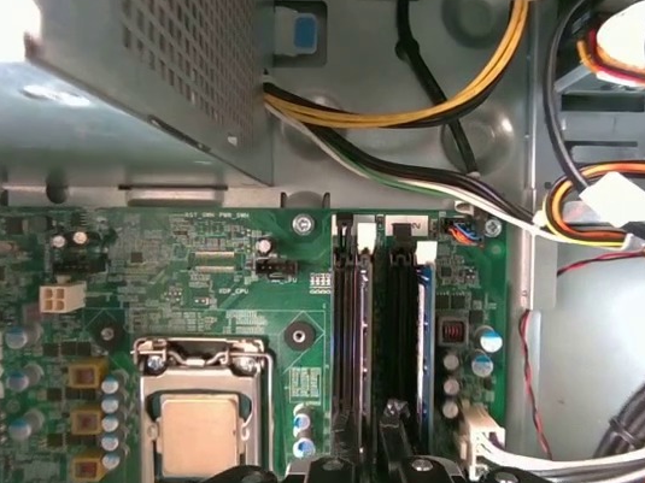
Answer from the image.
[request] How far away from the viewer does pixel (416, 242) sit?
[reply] Roughly 17.0 centimeters.
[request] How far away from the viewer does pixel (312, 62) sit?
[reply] Roughly 19.3 centimeters.
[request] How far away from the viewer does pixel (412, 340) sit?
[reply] Roughly 16.7 centimeters.
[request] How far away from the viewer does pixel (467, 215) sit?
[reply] Roughly 18.0 centimeters.
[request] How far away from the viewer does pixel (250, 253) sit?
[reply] Roughly 18.7 centimeters.
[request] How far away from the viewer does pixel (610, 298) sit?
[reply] Roughly 19.6 centimeters.
